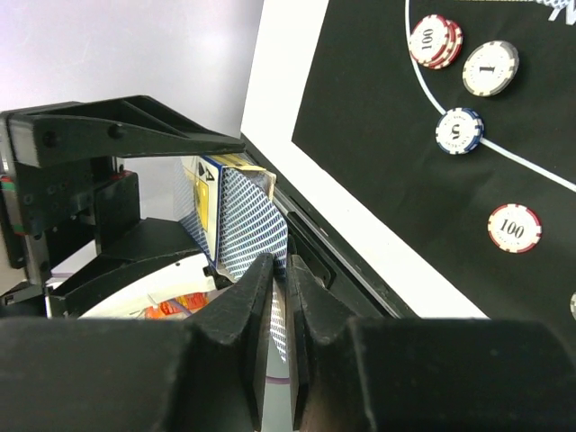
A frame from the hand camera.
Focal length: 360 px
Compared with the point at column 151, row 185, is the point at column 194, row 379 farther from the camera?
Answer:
no
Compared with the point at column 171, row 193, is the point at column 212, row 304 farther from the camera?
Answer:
no
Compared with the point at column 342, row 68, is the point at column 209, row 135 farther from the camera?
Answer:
no
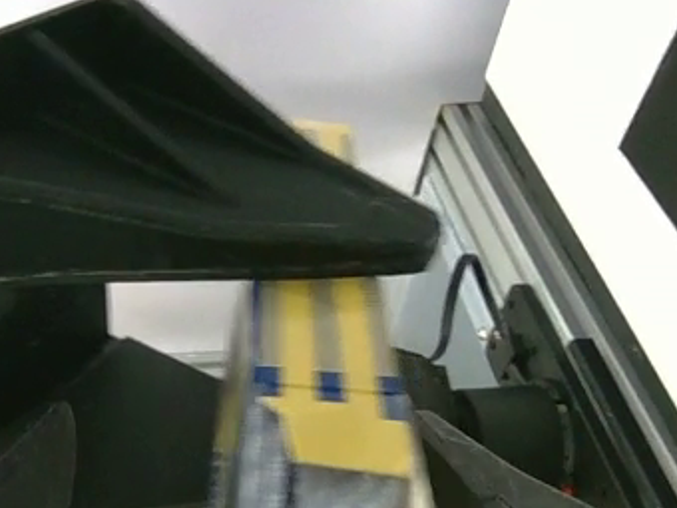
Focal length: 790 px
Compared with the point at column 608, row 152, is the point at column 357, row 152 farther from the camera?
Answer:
yes
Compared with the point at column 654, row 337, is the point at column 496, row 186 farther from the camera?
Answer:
yes
